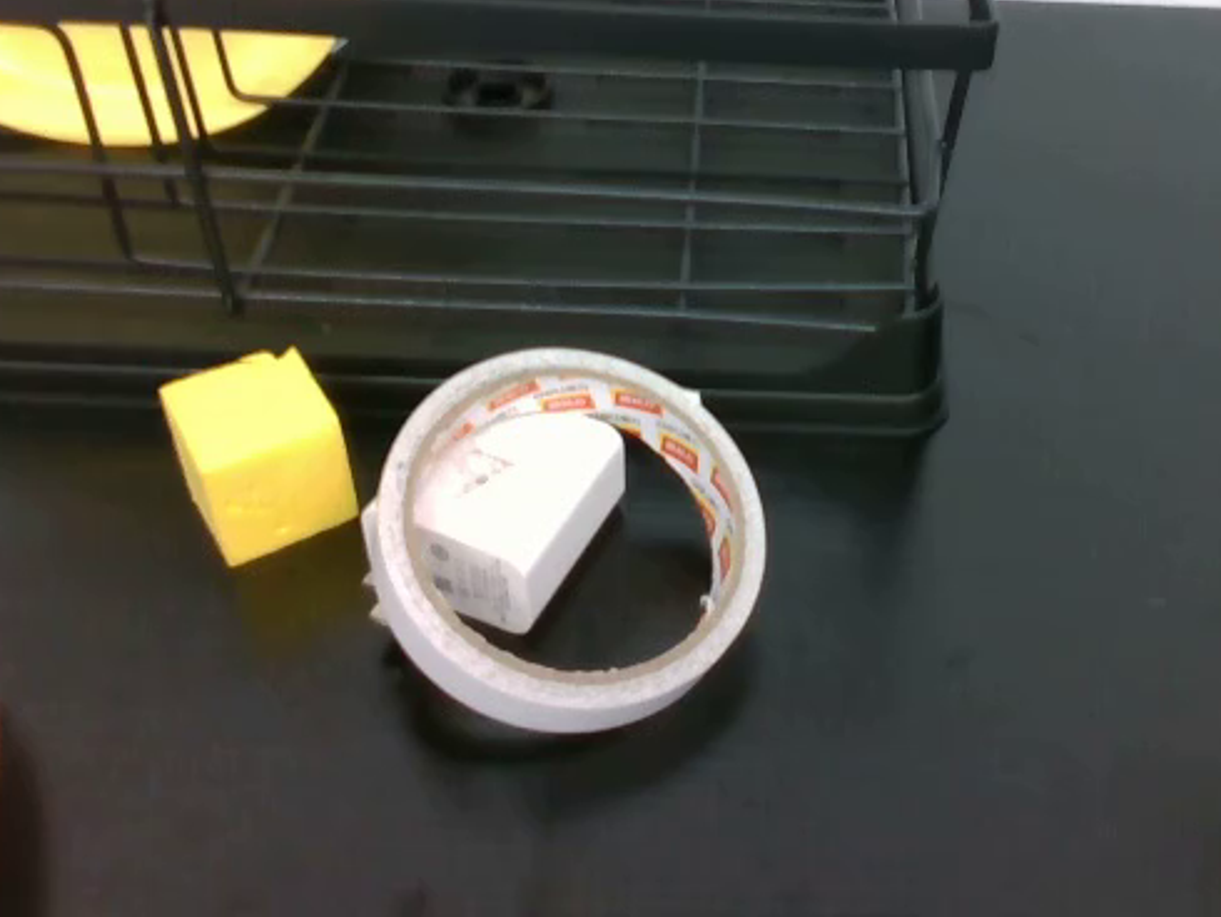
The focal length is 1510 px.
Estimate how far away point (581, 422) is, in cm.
41.6
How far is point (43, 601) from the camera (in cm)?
39.0
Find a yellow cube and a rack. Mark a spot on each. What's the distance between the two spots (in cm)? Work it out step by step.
Yellow cube: pixel (257, 442), depth: about 39.7 cm
Rack: pixel (636, 120), depth: about 55.3 cm
Gap across the image: about 13.9 cm
Depth gap = 55.3 - 39.7 = 15.6 cm
Total distance = sqrt(gap across the image^2 + depth gap^2) = sqrt(13.9^2 + 15.6^2) = 20.9 cm
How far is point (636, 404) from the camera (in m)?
0.421
